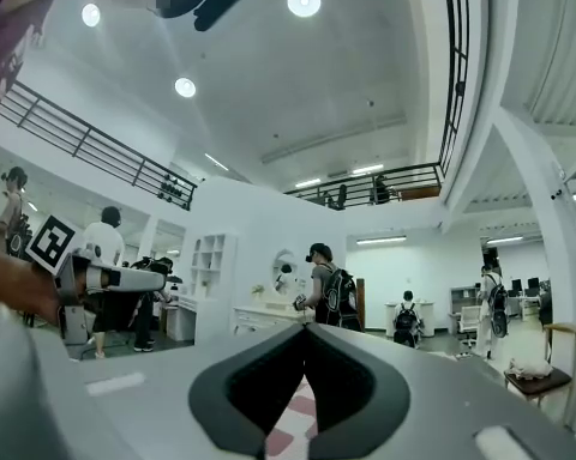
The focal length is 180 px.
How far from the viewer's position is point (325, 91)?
437.1cm

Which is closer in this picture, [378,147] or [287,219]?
[287,219]

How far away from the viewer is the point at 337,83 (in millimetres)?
4074

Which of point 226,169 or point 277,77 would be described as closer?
point 277,77

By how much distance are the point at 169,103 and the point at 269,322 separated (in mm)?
6729

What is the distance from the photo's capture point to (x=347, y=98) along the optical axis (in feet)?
14.60

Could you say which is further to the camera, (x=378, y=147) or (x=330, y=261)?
(x=378, y=147)

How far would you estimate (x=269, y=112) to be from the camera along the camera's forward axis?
5.20 metres

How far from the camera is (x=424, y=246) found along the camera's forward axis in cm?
375.0

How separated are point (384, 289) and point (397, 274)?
0.49 m

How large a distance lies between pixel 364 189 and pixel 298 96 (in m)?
3.37

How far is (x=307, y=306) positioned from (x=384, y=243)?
357.5 centimetres

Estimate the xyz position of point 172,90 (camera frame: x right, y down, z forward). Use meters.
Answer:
(-3.512, -4.132, 4.217)

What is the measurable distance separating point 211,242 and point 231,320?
147.0 centimetres

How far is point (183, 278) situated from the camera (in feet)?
12.60

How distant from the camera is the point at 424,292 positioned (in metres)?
3.40

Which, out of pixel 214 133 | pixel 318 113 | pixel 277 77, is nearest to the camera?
pixel 277 77

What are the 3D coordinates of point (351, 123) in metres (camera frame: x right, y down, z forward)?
(1.987, -3.500, 5.245)

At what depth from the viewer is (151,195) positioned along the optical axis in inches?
155.33

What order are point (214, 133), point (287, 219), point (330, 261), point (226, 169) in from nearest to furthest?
point (330, 261)
point (287, 219)
point (214, 133)
point (226, 169)

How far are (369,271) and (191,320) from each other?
4.13 meters

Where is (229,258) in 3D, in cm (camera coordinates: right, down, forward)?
(-100.8, 48.0, 306.5)

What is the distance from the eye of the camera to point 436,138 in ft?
12.69
